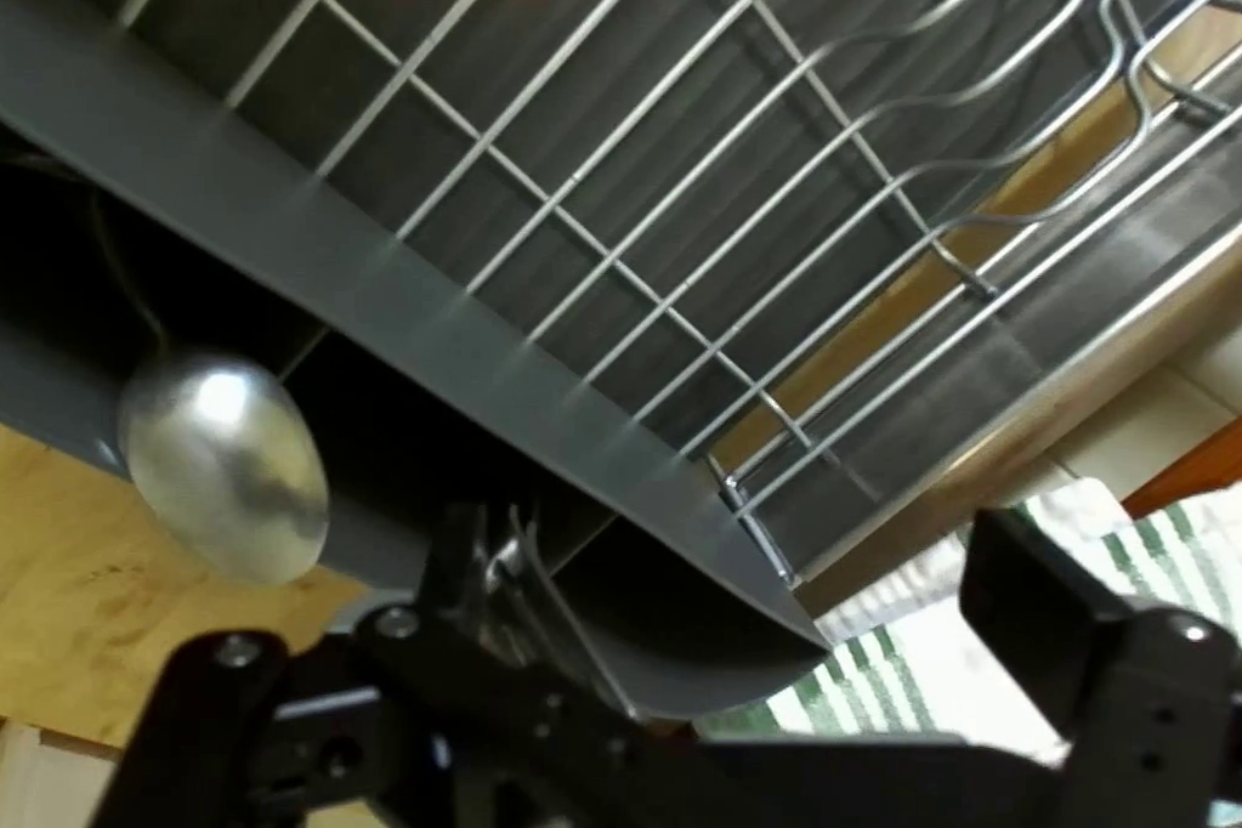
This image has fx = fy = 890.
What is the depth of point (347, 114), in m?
0.255
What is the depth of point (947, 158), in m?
0.318
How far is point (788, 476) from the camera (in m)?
0.345
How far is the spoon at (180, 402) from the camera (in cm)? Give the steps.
Physical size ≈ 2.9 cm
Opposite edges: (124, 458), (232, 353)
Size in the image = √((232 - 124)² + (458 - 353)²) = 151 px
Depth = focal length · physical size / size in the image = 890 · 2.9 / 151 = 17.1 cm
